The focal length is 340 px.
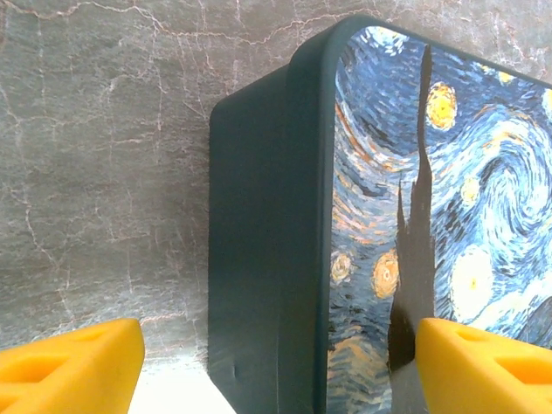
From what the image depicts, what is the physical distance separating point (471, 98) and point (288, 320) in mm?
79

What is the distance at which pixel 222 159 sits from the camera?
122 mm

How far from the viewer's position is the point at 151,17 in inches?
4.81

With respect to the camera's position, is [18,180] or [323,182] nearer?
[323,182]

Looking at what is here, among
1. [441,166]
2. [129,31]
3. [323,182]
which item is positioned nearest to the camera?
[323,182]

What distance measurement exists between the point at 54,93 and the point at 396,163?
0.348 feet

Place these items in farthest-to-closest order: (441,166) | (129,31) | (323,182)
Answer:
(129,31) → (441,166) → (323,182)

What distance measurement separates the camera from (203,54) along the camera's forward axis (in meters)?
0.13

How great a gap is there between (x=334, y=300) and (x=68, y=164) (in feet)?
0.31

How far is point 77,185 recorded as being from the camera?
113 mm

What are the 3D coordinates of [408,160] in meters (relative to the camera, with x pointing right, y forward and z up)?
(0.033, 0.085, 0.011)

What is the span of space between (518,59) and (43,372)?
336 mm

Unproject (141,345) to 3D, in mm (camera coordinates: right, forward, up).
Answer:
(-38, 95, -39)

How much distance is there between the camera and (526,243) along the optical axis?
121 mm

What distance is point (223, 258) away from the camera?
0.400 feet

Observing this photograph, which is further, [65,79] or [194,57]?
[194,57]

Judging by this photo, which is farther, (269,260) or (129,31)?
(129,31)

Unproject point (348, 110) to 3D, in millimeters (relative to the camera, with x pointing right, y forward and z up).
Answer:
(16, 74, 21)

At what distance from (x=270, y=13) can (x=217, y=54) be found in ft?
0.11

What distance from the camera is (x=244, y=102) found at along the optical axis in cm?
10.4

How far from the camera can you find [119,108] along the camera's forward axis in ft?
0.39

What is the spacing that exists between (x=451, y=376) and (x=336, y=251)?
1.49 inches

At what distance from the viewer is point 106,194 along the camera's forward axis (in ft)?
0.39
